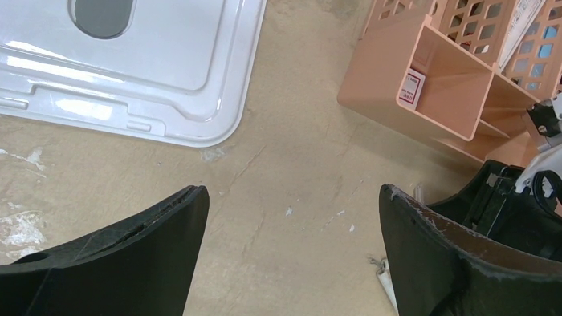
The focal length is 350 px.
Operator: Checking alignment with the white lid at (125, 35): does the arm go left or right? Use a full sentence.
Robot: The white lid at (125, 35) lies to the gripper's left.
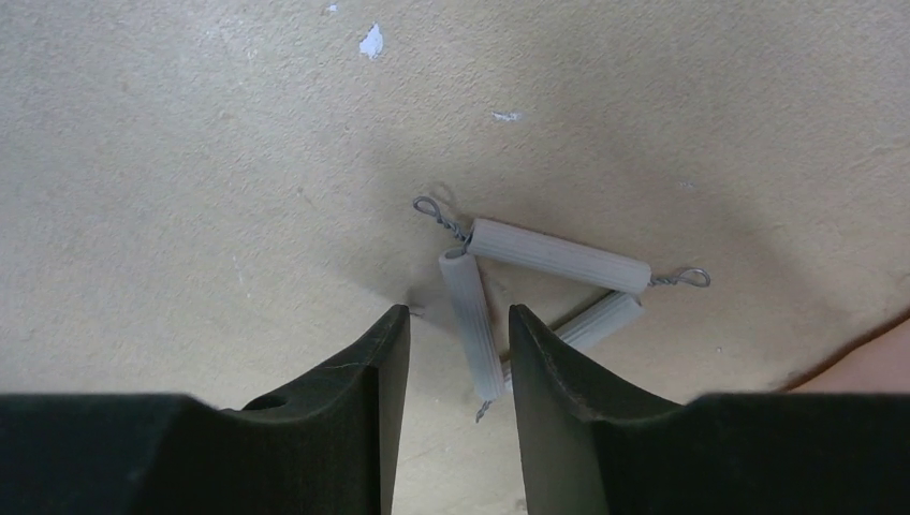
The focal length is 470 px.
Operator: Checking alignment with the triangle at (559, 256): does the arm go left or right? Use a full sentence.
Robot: The triangle at (559, 256) lies to the gripper's right.
